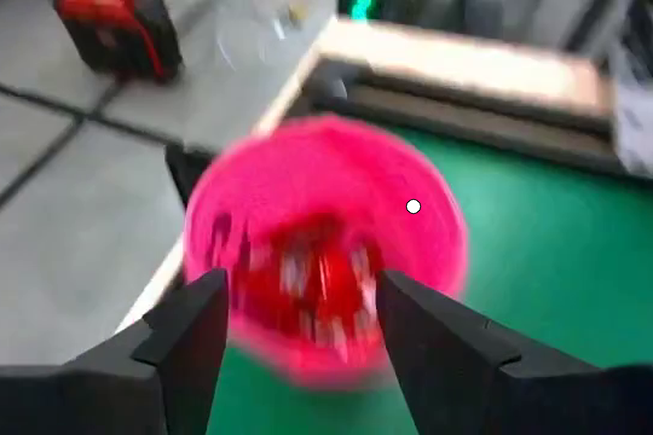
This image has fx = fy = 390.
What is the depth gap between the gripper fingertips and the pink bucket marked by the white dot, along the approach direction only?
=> 5.2 inches
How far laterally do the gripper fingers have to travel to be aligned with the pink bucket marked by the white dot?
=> right 3.0 inches
